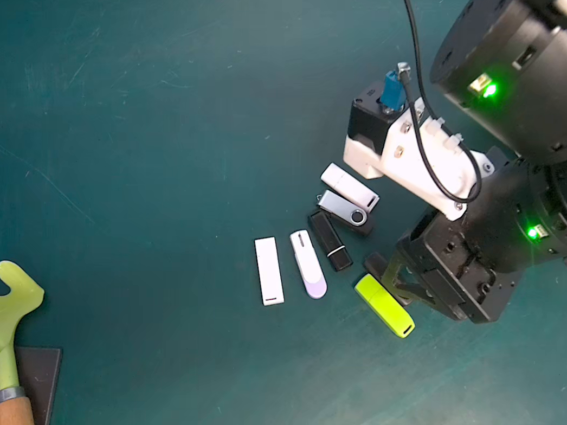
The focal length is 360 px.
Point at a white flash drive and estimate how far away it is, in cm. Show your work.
Position in the image: (307, 260)
Endpoints: (297, 231), (319, 298)
Size in pixels = sqrt((319 - 297)^2 + (298 - 231)^2) = 71 px
Actual size ≈ 5.8 cm
Depth = focal length * actual size / size in pixels = 360 * 5.8 / 71 = 29.4 cm
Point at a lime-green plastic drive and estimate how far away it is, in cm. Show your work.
Position in the image: (372, 291)
Endpoints: (361, 279), (410, 332)
Size in pixels = sqrt((410 - 361)^2 + (332 - 279)^2) = 72 px
Actual size ≈ 5.7 cm
Depth = focal length * actual size / size in pixels = 360 * 5.7 / 72 = 28.5 cm
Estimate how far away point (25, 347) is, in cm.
29.7
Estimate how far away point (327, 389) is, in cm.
29.5
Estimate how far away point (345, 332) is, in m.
0.307
